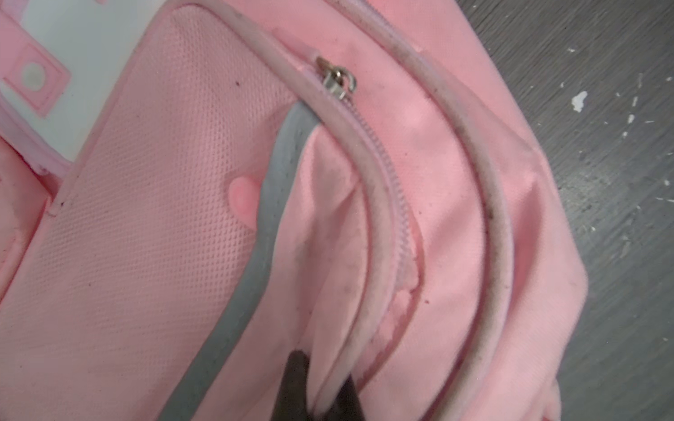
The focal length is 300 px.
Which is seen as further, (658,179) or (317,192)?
(658,179)

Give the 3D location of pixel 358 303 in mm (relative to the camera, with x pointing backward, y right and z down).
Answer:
(-80, 5, 22)

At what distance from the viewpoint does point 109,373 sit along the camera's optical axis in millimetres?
114

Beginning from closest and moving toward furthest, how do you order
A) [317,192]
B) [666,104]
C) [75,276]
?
[317,192], [75,276], [666,104]

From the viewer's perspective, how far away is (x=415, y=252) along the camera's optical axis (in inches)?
3.52

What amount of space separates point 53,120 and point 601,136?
286 mm

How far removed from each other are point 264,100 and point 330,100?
2.1 cm

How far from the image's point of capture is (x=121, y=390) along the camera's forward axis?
0.375ft

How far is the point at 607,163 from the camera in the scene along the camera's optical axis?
0.607ft

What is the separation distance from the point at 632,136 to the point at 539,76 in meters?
0.060

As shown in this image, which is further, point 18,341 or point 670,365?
point 670,365

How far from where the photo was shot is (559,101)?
0.183 m

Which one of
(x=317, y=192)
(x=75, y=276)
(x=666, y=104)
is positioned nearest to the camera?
(x=317, y=192)

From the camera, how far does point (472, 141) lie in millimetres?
92

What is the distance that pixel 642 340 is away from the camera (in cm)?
19.2

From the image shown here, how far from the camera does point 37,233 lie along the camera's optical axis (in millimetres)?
120

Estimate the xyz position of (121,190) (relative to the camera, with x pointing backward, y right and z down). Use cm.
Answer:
(-10.8, -8.3, -0.7)

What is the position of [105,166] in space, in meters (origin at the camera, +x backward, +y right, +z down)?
(-0.110, -0.091, -0.016)

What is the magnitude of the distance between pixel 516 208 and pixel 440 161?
1.18 inches

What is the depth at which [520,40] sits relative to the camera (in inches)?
7.15

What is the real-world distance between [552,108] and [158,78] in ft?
0.675

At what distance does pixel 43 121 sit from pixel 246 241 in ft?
0.394
